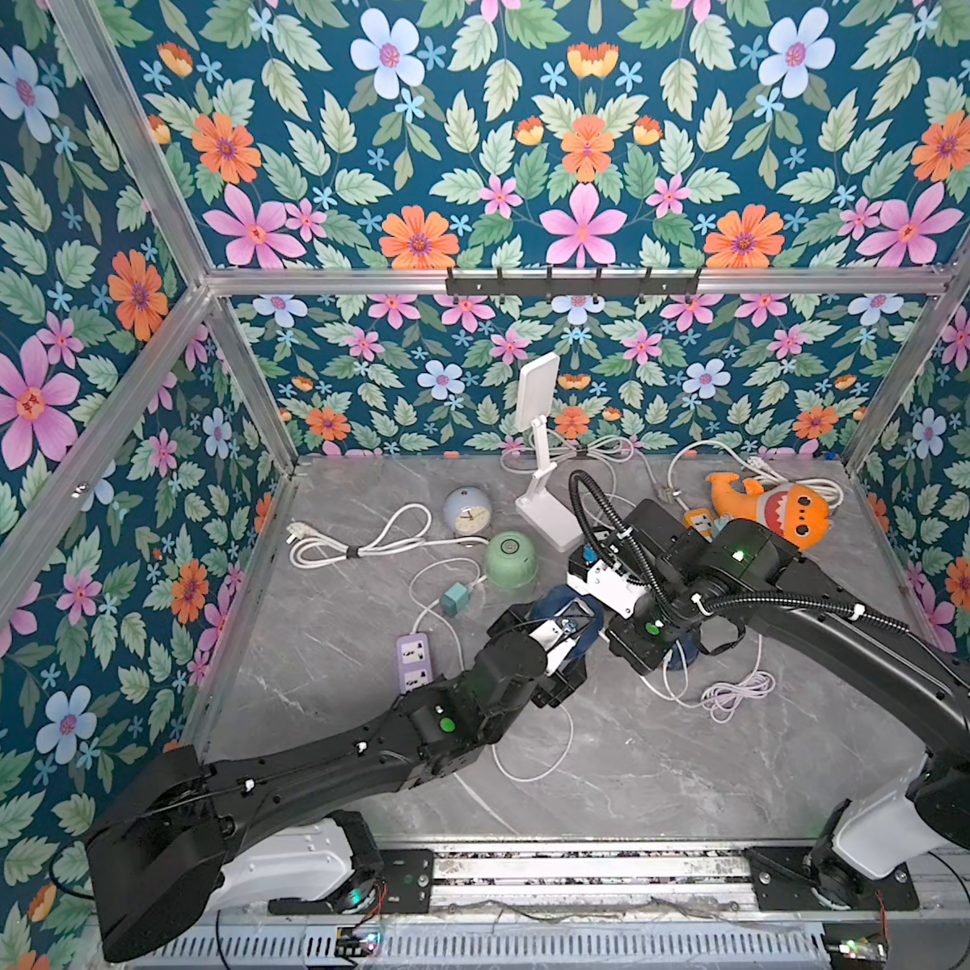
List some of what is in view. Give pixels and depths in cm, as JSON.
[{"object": "white power strip cord", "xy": [761, 469], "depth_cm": 118.3}, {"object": "white purple strip cord", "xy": [407, 525], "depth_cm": 111.5}]
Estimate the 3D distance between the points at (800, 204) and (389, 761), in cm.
91.8
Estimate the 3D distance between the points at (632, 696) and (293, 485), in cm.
78.9
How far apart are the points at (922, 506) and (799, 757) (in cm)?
51.9
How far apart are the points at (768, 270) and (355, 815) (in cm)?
97.9
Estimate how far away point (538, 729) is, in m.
0.880
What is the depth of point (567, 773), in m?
0.841
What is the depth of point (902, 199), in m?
0.871
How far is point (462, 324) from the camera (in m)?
1.030
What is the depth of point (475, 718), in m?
0.596
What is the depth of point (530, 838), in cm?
80.4
